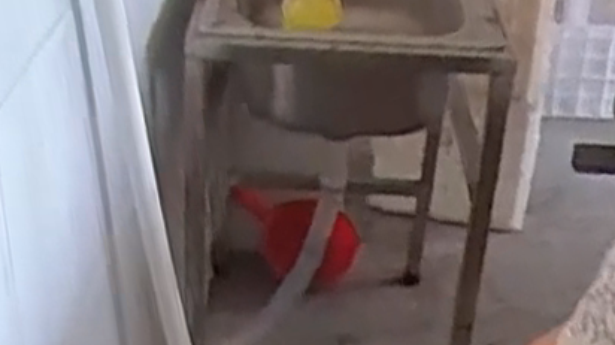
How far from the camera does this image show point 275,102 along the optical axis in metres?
1.274

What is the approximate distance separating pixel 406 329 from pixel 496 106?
27.00 inches

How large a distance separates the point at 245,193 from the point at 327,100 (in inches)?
24.62

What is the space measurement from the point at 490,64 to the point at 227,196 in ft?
2.494

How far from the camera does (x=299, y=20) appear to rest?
1.363 metres

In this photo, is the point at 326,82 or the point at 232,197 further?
the point at 232,197

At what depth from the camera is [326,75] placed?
4.046ft

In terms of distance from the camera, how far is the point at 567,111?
252.7cm

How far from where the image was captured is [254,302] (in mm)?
2134

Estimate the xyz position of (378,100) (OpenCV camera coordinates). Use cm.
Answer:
(8.9, -8.9, 129.4)

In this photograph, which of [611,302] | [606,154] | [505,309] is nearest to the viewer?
[611,302]

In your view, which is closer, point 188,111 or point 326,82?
point 326,82

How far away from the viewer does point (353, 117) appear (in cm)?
132.4

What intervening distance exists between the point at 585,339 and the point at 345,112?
0.941 m

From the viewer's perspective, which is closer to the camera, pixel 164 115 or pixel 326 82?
pixel 326 82

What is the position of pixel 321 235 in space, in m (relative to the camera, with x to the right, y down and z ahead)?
(0.024, 0.102, 1.713)

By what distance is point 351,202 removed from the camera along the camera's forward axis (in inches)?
75.55

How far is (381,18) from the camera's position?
70.40 inches

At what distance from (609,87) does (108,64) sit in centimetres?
168.0

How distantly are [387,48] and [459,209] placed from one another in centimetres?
96.7

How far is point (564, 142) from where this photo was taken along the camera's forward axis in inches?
98.39

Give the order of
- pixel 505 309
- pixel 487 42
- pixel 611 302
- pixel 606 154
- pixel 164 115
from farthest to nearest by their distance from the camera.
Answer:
pixel 505 309
pixel 606 154
pixel 164 115
pixel 487 42
pixel 611 302

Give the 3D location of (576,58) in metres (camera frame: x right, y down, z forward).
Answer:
(0.656, -0.276, 2.504)
